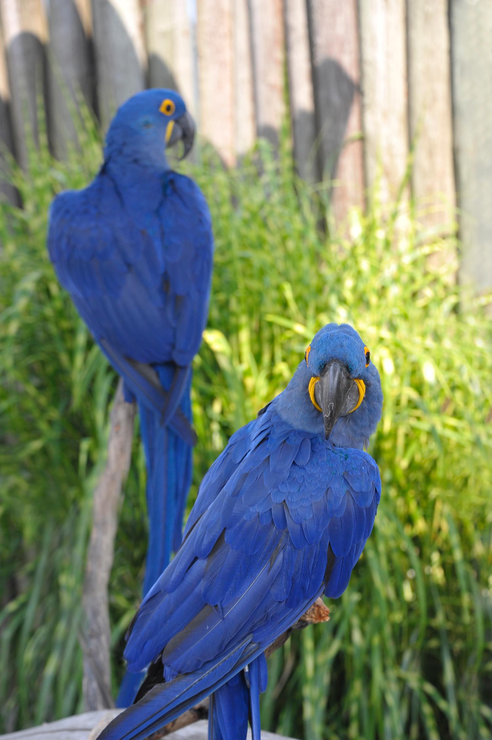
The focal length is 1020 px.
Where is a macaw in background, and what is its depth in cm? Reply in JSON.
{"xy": [145, 293], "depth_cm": 145.3}
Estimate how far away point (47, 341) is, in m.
1.812
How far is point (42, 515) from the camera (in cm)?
182.5
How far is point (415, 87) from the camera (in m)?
1.867
